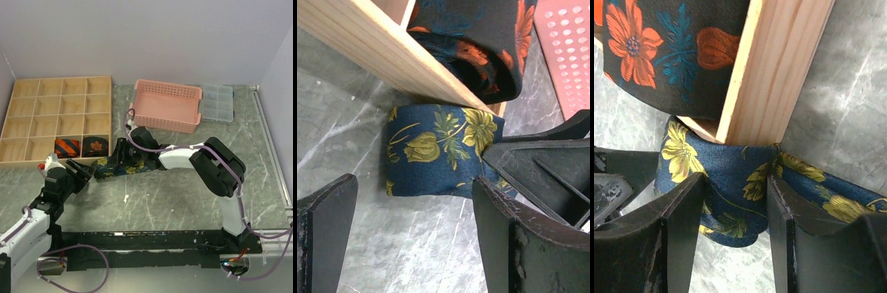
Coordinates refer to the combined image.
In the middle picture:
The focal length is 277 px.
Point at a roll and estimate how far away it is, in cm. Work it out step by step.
Location: (439, 151)
Opposite edges: (450, 194), (453, 106)
Size in pixels = √((453 − 450)² + (194 − 106)²) = 88 px
Physical size ≈ 5.5 cm
Distance = focal length × physical size ÷ size in pixels = 277 × 5.5 ÷ 88 = 17.3 cm
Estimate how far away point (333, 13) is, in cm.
11.7
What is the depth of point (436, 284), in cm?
25.4
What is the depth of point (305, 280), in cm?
8.6
